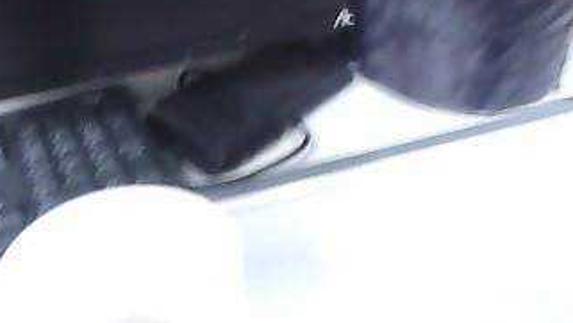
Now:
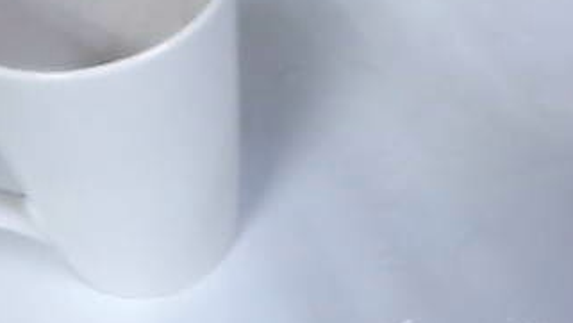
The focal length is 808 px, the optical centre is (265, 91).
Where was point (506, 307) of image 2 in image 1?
out of view
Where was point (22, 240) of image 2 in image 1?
out of view
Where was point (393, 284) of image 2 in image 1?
out of view
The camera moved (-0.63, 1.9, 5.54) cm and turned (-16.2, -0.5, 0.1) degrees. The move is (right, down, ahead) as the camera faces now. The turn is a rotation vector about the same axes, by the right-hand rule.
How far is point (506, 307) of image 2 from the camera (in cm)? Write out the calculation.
In image 1: out of view, so can't triangulate
Depth by eye ≈ 28.4 cm
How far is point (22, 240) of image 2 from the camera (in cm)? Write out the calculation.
In image 1: out of view, so can't triangulate
Depth by eye ≈ 31.5 cm
